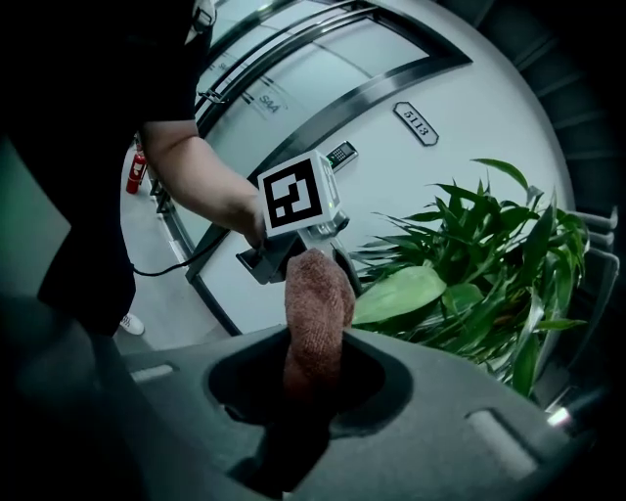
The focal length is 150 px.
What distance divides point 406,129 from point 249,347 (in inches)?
34.54

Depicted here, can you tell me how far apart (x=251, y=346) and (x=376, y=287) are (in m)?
0.161

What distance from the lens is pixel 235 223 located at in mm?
178

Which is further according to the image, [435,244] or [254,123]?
[254,123]

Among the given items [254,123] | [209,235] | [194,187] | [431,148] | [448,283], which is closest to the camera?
[194,187]

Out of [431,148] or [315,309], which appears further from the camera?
[431,148]

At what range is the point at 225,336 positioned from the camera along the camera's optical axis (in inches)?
40.86

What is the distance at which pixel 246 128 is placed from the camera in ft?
2.335

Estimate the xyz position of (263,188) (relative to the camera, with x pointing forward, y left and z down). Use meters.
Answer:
(0.130, 0.049, -0.060)

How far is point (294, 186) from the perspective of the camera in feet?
0.394

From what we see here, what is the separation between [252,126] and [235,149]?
179 mm

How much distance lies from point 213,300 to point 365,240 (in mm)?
1176

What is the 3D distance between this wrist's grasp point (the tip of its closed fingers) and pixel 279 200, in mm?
104

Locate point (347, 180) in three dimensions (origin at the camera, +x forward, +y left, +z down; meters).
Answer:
(0.620, -0.149, -0.320)

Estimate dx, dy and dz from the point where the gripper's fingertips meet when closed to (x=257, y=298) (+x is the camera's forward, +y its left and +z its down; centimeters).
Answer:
(78.1, 35.9, 25.5)

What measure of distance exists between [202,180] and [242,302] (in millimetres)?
974

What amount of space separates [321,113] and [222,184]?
76.2 cm

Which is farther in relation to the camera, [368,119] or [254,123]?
[254,123]

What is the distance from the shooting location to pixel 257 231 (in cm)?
16.9

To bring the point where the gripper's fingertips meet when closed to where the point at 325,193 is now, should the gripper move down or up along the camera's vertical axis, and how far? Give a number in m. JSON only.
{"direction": "up", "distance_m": 0.099}

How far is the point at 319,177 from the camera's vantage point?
0.370ft

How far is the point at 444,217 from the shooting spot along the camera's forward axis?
31.6 cm

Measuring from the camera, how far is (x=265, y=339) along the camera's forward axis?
7.5cm

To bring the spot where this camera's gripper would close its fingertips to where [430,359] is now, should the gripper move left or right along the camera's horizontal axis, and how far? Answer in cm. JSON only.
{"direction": "right", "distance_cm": 5.6}

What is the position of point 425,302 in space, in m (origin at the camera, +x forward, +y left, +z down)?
(0.149, -0.136, 0.063)

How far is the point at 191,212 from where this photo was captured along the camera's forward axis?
3.113 ft

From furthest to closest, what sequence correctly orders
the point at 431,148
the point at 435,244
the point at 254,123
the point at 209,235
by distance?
the point at 209,235, the point at 254,123, the point at 431,148, the point at 435,244
